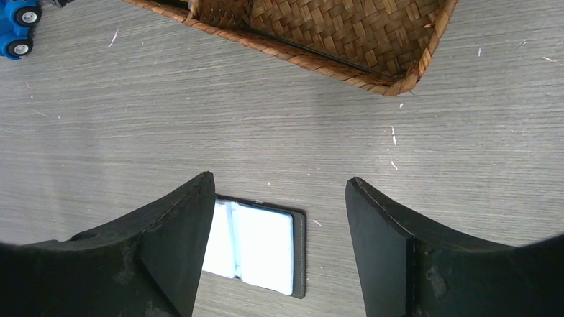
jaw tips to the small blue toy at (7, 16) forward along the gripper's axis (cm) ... 26.0
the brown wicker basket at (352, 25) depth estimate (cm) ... 24.2
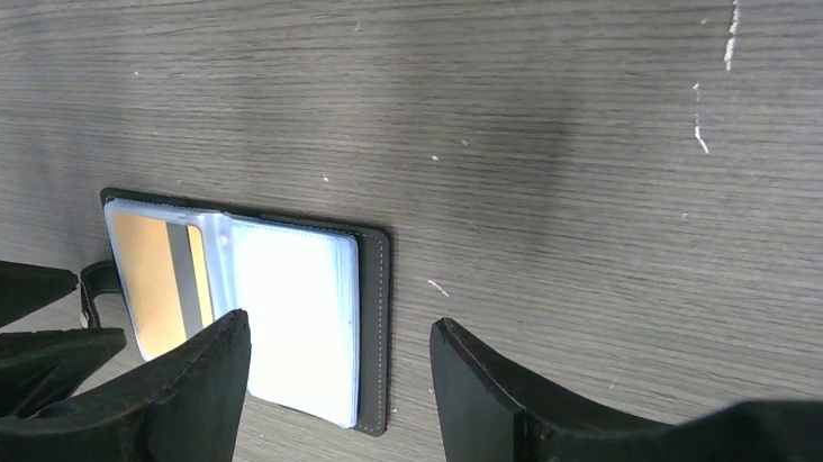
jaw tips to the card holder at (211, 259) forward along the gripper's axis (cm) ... 6.6
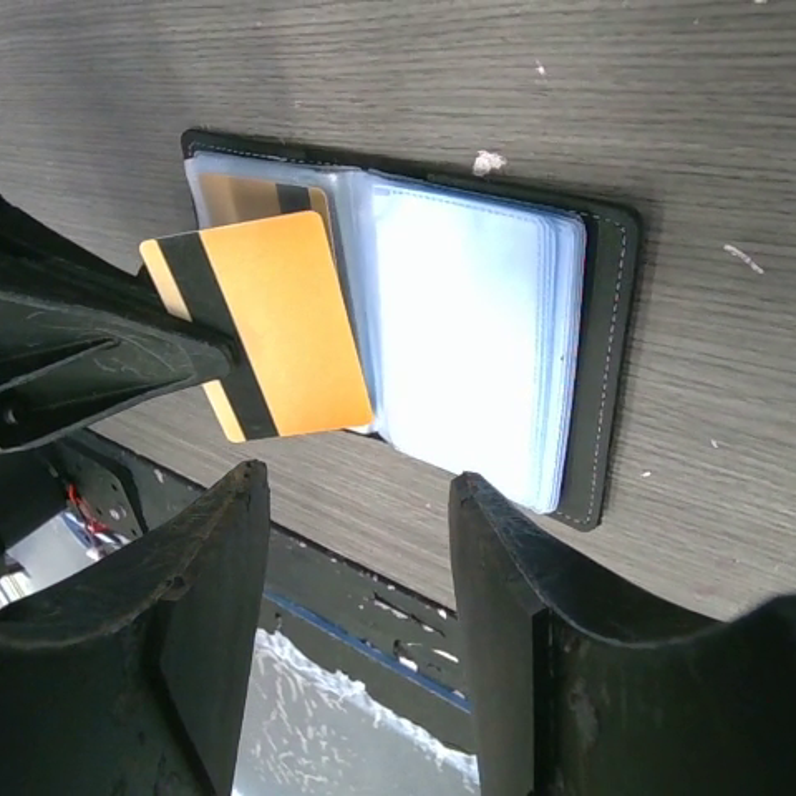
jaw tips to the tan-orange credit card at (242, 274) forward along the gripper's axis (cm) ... 8.2
